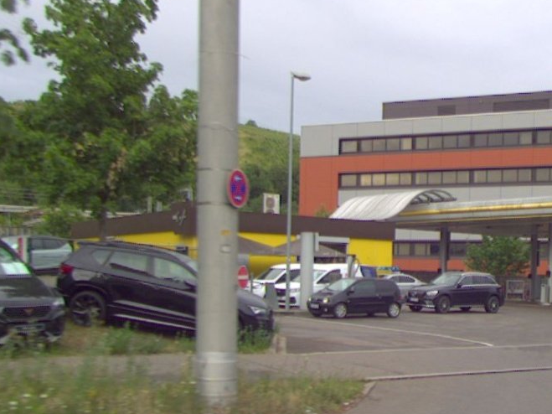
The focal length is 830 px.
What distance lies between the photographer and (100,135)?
1773cm

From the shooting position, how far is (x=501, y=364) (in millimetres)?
14502

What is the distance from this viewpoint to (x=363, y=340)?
18847 millimetres

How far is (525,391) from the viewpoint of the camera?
11.8m

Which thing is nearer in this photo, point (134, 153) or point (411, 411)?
point (411, 411)

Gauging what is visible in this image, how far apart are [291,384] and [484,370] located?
444 centimetres

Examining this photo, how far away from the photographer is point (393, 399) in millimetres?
10816

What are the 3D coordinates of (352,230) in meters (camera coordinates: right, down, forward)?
(4.09, 1.22, 43.99)

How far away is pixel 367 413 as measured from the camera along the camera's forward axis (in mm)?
9763

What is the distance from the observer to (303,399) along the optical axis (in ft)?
32.5

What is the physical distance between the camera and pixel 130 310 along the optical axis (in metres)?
16.3

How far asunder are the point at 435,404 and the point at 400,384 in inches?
56.1

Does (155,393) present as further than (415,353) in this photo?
No

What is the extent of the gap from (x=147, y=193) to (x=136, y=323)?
2726 mm

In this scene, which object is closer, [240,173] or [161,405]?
[161,405]

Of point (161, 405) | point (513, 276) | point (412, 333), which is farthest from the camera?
point (513, 276)

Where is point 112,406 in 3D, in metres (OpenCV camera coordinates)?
(-1.61, 1.93, 8.47)

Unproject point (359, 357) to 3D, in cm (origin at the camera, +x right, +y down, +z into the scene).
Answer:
(153, 262, 1485)

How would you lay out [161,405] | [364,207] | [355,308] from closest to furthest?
[161,405], [355,308], [364,207]

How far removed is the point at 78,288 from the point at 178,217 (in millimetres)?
23478

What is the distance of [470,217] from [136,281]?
3633 centimetres

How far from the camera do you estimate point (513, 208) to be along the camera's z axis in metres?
44.0

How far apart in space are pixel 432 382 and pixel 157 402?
5081mm
